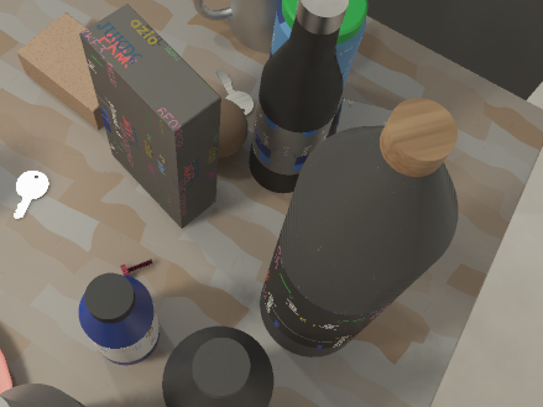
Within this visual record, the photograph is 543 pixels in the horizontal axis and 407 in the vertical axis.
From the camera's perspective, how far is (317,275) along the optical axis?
0.365 m

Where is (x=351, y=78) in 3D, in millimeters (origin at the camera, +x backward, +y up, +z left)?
(-656, 123, -79)

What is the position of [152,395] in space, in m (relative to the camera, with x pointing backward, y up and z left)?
(-0.528, -0.149, 0.091)

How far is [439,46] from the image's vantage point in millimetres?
954

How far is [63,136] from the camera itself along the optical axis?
0.603m

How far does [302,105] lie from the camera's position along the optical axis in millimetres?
467

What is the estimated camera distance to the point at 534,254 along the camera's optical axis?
135.5 cm

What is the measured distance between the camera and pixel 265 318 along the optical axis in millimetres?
541

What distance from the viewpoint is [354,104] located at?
0.613m

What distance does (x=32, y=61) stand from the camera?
1.927ft
